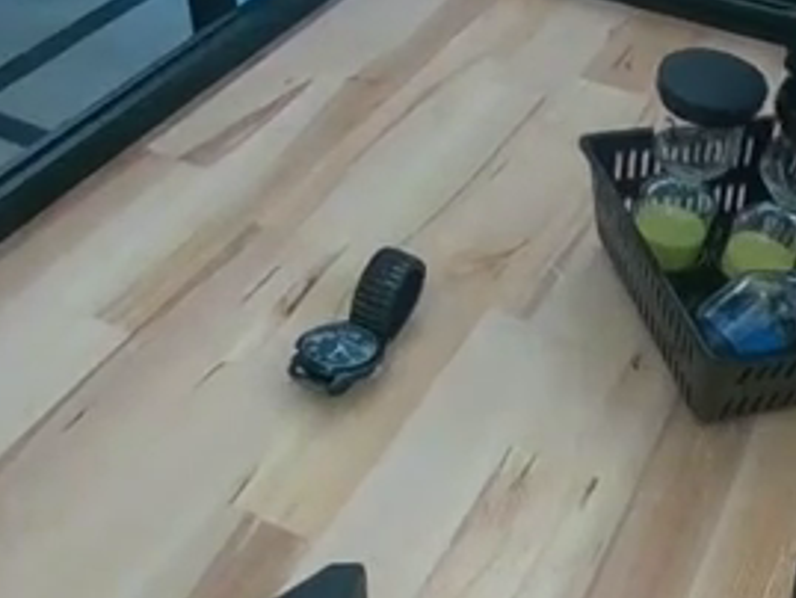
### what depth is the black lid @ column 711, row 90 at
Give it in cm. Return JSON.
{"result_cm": 39.0}

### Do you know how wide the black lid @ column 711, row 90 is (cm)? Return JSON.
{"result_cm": 4.5}

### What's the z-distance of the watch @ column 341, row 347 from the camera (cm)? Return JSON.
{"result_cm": 40.0}

